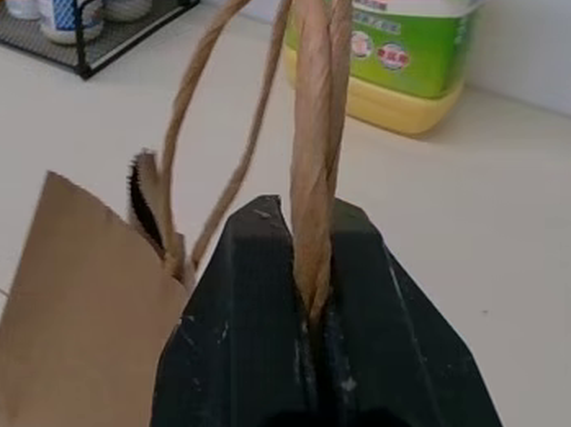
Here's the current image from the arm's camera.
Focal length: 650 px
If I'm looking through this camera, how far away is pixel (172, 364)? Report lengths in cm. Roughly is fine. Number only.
6
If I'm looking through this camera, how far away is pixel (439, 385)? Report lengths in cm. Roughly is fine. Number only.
6
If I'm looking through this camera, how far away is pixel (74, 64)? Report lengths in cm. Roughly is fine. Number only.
54
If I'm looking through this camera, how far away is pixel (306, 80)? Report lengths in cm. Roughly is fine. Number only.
7
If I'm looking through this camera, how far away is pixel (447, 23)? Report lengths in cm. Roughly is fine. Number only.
45
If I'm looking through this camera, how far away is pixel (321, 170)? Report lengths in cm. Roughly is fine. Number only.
7
